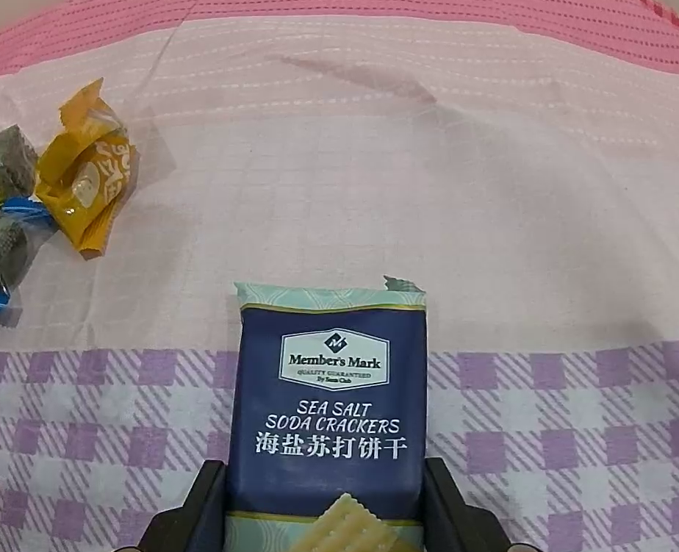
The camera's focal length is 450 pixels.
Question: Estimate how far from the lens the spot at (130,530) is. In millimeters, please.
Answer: Roughly 104 millimeters

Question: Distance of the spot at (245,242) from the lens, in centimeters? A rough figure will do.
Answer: Roughly 16 centimeters

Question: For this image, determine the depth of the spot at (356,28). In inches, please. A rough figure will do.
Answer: Roughly 10 inches

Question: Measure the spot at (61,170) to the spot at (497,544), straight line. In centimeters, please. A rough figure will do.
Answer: Roughly 18 centimeters

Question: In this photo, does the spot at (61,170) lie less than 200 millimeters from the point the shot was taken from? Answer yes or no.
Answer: Yes

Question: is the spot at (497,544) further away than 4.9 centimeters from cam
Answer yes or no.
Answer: Yes

